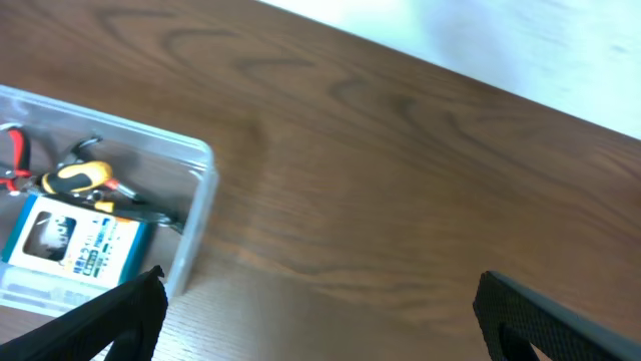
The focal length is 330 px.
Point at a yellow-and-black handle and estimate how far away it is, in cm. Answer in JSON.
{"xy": [76, 178], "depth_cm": 35.4}
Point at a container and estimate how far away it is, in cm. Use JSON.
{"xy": [161, 160], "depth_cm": 41.3}
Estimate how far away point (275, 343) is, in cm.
38.5
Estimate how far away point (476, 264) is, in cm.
43.0
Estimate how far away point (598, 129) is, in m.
0.491
